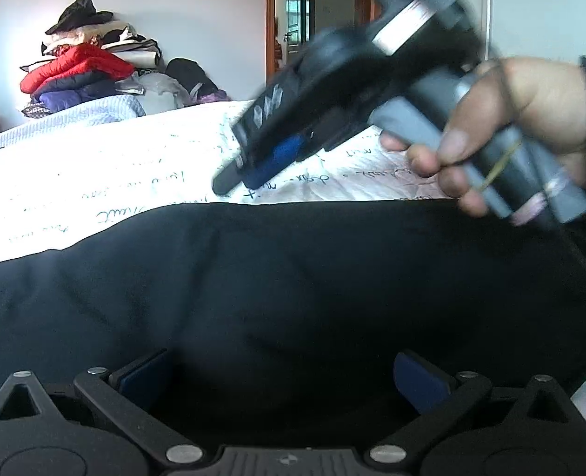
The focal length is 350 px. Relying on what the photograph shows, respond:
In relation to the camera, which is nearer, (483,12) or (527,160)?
(527,160)

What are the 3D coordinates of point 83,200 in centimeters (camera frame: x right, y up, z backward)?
(-20.9, 4.2, -29.7)

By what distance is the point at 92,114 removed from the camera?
3.438 feet

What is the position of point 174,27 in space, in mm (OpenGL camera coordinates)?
(-865, 1596, -2118)

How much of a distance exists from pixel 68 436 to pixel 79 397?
0.090ft

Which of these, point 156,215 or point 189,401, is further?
point 156,215

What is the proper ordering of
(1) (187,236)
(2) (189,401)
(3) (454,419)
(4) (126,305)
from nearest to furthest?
(3) (454,419), (2) (189,401), (4) (126,305), (1) (187,236)

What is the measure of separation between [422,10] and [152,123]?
586 millimetres

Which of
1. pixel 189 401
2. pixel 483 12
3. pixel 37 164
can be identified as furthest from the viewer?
pixel 483 12

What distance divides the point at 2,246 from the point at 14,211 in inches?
3.49

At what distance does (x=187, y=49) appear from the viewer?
223.1 cm

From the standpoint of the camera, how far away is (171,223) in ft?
0.626

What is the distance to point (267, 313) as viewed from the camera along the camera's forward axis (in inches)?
6.12

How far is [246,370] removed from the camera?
13.5cm

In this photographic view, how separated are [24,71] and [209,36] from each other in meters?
1.413

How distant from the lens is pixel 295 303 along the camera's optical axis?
0.161 metres

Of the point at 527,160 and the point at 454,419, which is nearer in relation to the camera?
the point at 454,419

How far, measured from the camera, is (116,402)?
7.2 centimetres

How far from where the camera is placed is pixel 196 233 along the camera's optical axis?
0.188 meters

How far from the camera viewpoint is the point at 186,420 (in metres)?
0.117

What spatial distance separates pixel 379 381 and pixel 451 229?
12.5 cm

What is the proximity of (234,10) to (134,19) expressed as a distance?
2.471 feet

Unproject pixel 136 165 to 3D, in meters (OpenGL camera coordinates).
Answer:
(-0.186, 0.090, -0.376)
